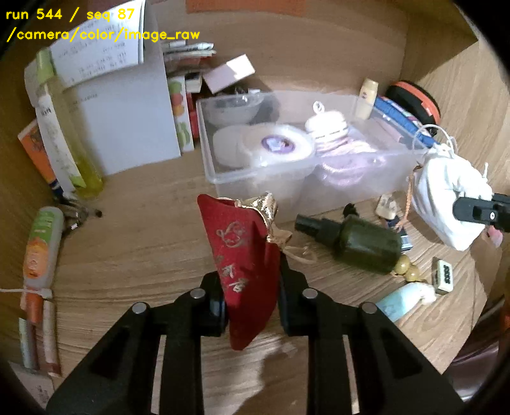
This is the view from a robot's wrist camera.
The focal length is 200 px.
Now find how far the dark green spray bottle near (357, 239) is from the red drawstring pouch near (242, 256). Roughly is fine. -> Roughly 4 inches
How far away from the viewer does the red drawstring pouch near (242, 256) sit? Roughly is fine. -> Roughly 3 inches
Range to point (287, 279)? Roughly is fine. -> Roughly 3 inches
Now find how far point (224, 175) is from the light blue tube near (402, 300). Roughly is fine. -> Roughly 7 inches
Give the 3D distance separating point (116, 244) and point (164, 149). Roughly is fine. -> Roughly 6 inches
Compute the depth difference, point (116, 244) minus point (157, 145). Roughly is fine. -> Roughly -3 inches
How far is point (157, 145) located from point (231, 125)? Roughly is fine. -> Roughly 4 inches
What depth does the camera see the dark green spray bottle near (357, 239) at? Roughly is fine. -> Roughly 5 inches
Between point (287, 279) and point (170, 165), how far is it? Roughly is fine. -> Roughly 9 inches
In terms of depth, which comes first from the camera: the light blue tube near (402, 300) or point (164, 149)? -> The light blue tube near (402, 300)
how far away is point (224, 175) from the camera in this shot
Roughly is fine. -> Roughly 5 inches
